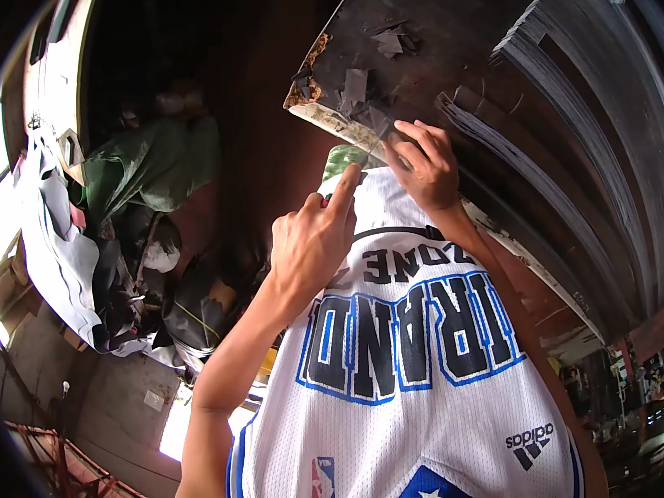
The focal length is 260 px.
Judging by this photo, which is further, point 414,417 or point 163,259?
point 163,259

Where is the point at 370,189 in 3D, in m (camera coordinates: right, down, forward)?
(0.069, -0.107, 0.449)

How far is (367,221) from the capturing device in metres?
0.39

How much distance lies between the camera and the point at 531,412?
113 millimetres

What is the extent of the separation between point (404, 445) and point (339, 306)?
144mm

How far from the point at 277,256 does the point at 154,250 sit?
207.1 cm

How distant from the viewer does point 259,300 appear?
25.9cm

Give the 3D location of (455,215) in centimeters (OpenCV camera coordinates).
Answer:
(17.1, -4.6, 32.3)

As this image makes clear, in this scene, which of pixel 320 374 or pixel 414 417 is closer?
pixel 414 417

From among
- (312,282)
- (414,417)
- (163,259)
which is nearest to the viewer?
(414,417)

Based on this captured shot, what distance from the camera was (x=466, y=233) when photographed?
0.31 meters

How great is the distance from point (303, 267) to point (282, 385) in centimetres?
11.3

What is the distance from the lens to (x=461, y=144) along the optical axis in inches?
12.52

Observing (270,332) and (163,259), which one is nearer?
(270,332)

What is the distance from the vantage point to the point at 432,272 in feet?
0.78

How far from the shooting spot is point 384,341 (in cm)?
21.1

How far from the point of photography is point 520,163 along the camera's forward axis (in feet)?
0.95

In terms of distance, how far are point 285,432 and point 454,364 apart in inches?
5.48

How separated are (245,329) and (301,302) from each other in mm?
72

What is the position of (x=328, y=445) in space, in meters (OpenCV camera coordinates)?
(-0.006, 0.135, 0.138)

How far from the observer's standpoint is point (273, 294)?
25.5 cm

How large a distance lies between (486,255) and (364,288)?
0.610 ft

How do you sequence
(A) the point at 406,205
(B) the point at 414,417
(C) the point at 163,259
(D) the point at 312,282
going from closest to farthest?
(B) the point at 414,417
(D) the point at 312,282
(A) the point at 406,205
(C) the point at 163,259
